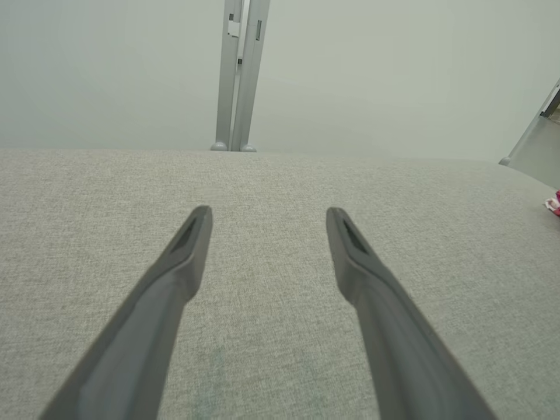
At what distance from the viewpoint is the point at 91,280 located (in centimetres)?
16.8

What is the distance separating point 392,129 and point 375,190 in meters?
0.527

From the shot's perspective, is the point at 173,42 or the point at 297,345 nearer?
the point at 297,345

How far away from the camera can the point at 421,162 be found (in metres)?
0.471

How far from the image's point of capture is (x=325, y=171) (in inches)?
14.19

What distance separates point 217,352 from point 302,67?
1.979 feet

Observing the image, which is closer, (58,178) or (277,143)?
(58,178)

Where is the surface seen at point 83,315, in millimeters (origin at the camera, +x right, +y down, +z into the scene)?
(-110, 59, 151)

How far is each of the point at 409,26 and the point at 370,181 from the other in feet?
1.600

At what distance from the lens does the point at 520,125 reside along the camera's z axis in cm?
94.6

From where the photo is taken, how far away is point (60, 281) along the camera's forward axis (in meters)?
0.162

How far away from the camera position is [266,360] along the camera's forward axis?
155mm

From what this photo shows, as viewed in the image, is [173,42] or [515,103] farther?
[515,103]

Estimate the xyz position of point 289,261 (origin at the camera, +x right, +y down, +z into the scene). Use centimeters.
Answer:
(0.7, 3.8, 21.4)

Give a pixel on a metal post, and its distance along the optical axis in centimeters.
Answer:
(240, 76), 58.6 centimeters

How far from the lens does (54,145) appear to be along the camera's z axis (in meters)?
0.547

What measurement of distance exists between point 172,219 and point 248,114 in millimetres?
471

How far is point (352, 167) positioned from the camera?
0.390 meters
